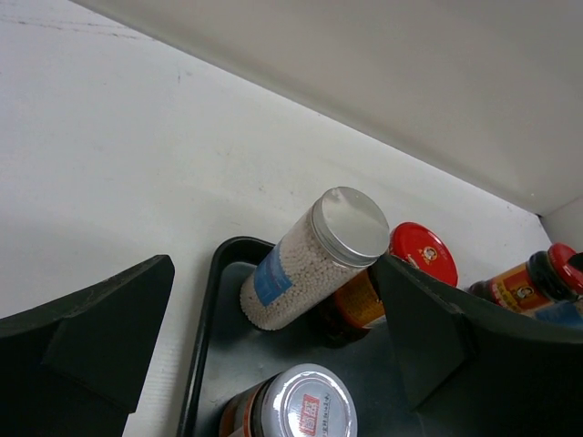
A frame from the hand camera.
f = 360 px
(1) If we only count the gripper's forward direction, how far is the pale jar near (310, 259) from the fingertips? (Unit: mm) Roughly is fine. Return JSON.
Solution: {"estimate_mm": 55}
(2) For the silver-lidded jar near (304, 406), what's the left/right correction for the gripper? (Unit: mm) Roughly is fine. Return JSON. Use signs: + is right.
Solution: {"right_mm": 17}
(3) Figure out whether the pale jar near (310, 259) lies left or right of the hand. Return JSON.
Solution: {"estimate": "right"}
